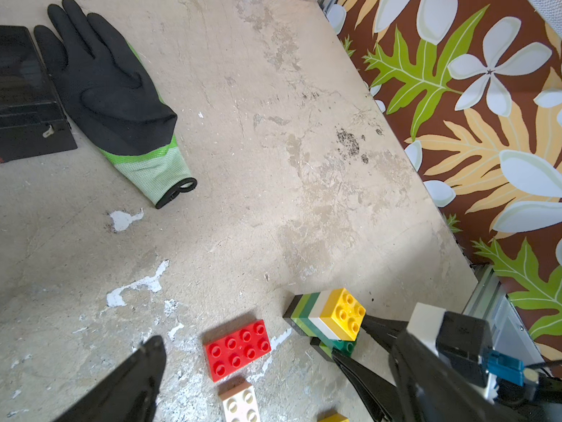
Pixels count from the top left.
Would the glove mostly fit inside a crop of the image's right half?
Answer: no
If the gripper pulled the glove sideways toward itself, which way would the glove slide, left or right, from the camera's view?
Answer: right
